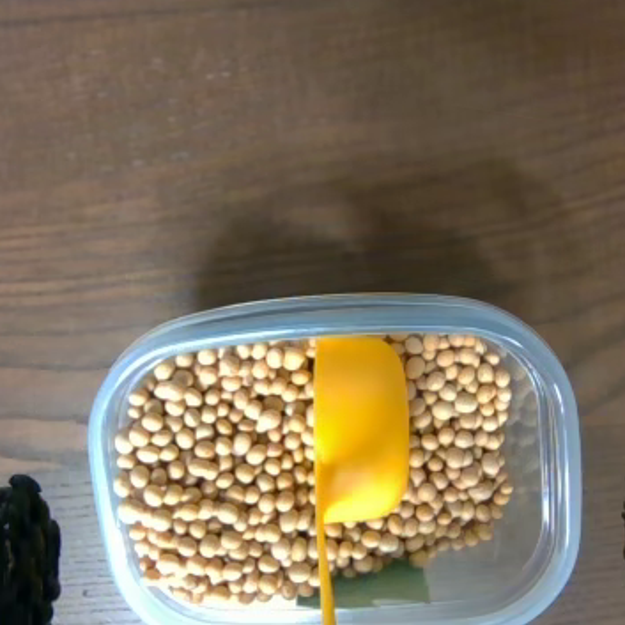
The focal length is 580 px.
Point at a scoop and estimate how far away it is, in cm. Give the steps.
Pixel: (360, 425)
Endpoints: (316, 482), (408, 482)
Span in pixels = 408 - 316 = 92 px
Actual span: about 3.2 cm
Distance = focal length * actual span / span in pixels = 580 * 3.2 / 92 = 20.2 cm
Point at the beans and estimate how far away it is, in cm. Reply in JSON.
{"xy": [220, 470], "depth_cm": 20.1}
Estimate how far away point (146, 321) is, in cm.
25.9
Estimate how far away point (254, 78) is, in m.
0.241
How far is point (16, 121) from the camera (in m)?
0.248
